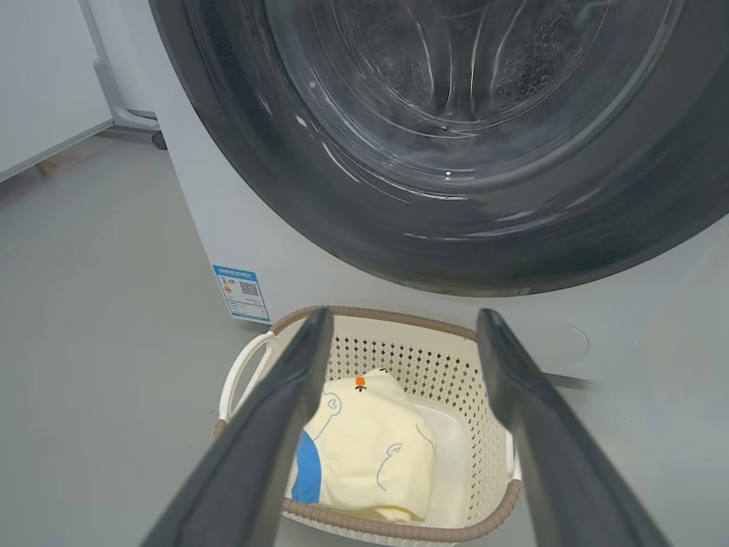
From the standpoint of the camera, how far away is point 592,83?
0.283 m

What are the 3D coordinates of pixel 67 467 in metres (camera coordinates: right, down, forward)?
(-0.361, 0.237, 0.481)

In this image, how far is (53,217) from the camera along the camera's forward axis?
2.945 feet

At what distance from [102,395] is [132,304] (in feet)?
0.587

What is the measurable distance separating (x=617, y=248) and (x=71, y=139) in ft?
4.265

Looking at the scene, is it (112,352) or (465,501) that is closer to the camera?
(465,501)

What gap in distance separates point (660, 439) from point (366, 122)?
0.558 m

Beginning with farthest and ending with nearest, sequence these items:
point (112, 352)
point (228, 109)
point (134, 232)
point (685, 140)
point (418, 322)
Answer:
point (134, 232), point (112, 352), point (418, 322), point (228, 109), point (685, 140)

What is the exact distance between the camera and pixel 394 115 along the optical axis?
14.57 inches

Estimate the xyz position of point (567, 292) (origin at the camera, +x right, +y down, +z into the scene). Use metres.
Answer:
(0.234, 0.022, 0.409)

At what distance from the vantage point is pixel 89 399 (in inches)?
21.74

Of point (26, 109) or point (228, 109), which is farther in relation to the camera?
point (26, 109)

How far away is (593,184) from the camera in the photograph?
0.960 feet

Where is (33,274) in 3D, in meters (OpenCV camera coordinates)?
(-0.628, 0.002, 0.753)

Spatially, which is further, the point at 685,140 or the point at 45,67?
the point at 45,67

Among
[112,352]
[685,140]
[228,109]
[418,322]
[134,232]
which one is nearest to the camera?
[685,140]

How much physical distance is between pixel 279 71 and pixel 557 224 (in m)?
0.286

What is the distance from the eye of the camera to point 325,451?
38.1 centimetres

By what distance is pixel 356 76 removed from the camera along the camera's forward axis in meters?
0.354

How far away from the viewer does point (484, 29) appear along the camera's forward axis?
302 mm

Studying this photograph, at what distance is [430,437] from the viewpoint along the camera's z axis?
1.305ft

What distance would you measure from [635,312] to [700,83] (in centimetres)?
26.4

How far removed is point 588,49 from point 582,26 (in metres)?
0.017
